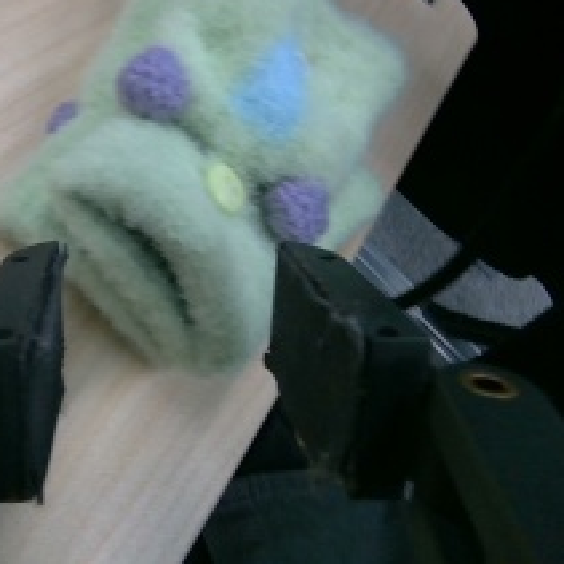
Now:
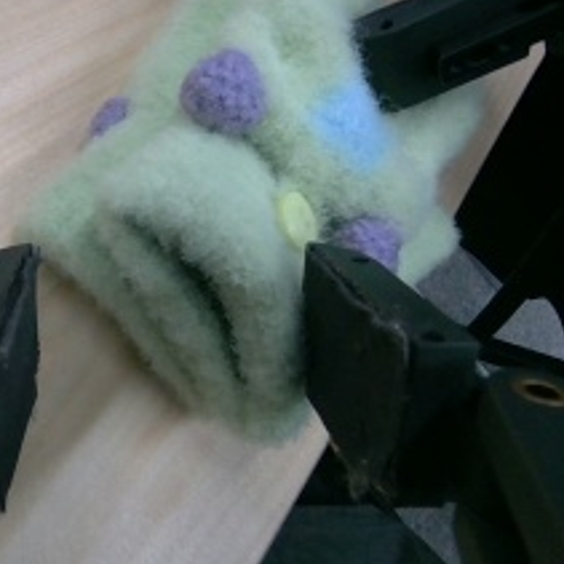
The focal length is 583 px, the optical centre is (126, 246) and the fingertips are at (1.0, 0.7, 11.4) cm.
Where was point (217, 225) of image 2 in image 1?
[150, 192]
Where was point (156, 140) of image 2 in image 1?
[97, 130]
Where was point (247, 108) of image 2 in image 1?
[171, 97]
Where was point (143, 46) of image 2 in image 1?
[89, 57]
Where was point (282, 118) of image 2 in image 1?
[204, 102]
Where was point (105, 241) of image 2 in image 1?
[60, 219]
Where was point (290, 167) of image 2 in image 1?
[214, 143]
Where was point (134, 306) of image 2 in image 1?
[91, 271]
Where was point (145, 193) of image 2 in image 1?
[87, 171]
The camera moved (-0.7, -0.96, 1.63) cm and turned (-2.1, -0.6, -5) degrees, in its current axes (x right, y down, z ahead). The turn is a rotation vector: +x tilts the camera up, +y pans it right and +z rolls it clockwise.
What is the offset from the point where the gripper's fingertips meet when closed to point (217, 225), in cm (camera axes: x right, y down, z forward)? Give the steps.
In image 1: (150, 192)
Lens distortion: small
Corrected for the turn = (150, 192) rotated by (2.1, 0.6, 5) degrees = (162, 173)
Parallax in x = 162 - 217 = -55 px
Pixels from centre = 162 - 126 = 36 px
Depth = (focal length * move right - pixels from centre * move ahead) / parallax = (583 * (-0.7) - 36 * 1.63) / (-55) = (-408.1 - 58.68) / (-55) = -466.78 / (-55) = 8.5 cm
Right of the camera = (x - centre x) * depth / focal length = (217 - 126) * 8.5 / 583 = 1.3 cm
Down from the camera = (y - centre y) * depth / focal length = (225 - 246) * 8.5 / 583 = -0.3 cm
From the fingertips = (right, down, depth) - fingertips = (1.3, -0.3, 8.5) - (1.0, 0.7, 11.4) = (0.3, -1.0, -2.9) cm
Would the fingertips close on that exact spot? no
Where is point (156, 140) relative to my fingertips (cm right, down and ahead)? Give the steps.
In image 1: (97, 130)
Lens distortion: small
Corrected for the turn = (97, 130) rotated by (2.1, 0.6, 5) degrees = (114, 106)
Parallax in x = 114 - 156 = -42 px
Pixels from centre = 114 - 126 = -12 px
Depth = (focal length * move right - pixels from centre * move ahead) / parallax = (583 * (-0.7) - (-12) * 1.63) / (-42) = (-408.1 - (-19.56)) / (-42) = -388.54 / (-42) = 9.3 cm
Right of the camera = (x - centre x) * depth / focal length = (156 - 126) * 9.3 / 583 = 0.5 cm
Down from the camera = (y - centre y) * depth / focal length = (140 - 246) * 9.3 / 583 = -1.7 cm
From the fingertips = (right, down, depth) - fingertips = (0.5, -1.7, 9.3) - (1.0, 0.7, 11.4) = (-0.5, -2.4, -2.1) cm
Would the fingertips close on that exact spot? no
